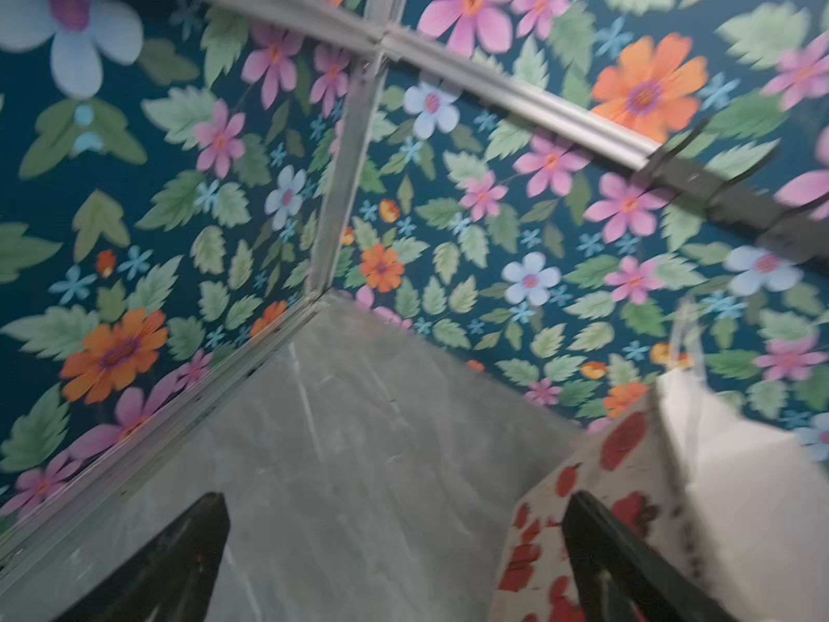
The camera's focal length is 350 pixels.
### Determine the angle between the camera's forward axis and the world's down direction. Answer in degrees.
57 deg

